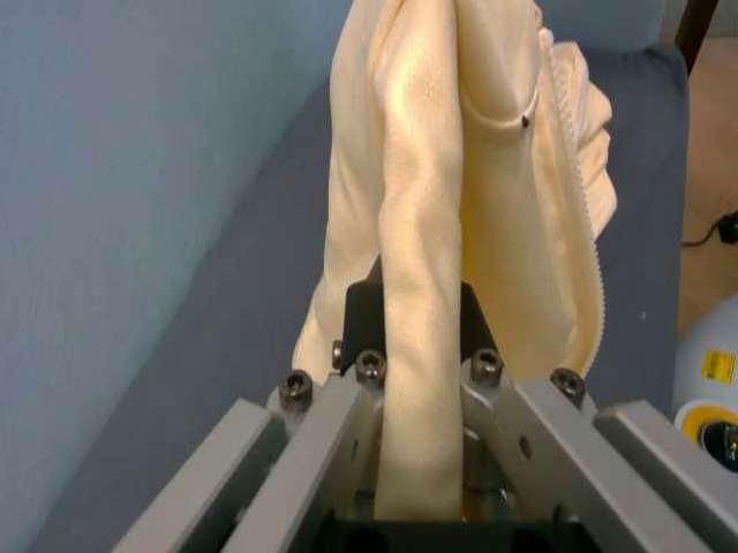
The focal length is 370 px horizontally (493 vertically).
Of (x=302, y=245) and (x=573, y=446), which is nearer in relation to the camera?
(x=573, y=446)

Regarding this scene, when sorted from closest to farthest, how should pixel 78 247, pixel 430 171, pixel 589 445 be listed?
pixel 589 445 < pixel 430 171 < pixel 78 247

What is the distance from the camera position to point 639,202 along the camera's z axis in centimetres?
46.0

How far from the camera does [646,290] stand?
41.2 centimetres

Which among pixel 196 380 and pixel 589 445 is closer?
pixel 589 445

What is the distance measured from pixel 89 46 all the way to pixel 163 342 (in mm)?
289

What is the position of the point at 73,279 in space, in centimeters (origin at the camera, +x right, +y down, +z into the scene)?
(-35.0, 0.1, 44.4)

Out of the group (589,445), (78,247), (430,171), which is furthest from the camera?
(78,247)

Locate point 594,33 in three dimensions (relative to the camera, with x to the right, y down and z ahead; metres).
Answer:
(0.349, -0.281, 0.570)

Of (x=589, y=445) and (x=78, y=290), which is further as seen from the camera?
(x=78, y=290)

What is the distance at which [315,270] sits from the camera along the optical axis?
0.53m

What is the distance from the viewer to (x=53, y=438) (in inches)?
17.60

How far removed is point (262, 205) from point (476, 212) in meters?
0.53

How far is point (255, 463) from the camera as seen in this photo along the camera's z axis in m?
0.08

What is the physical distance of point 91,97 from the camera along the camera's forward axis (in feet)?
1.42

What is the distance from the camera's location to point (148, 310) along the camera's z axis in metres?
0.53

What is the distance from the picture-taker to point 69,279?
44.0cm

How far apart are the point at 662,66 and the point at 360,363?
2.218ft

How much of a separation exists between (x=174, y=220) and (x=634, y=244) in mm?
610

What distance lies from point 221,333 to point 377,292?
0.45 m

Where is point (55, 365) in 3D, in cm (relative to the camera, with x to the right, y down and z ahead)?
(-36.7, 7.7, 43.9)

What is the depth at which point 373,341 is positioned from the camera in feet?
0.35

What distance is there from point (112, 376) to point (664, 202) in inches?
28.72
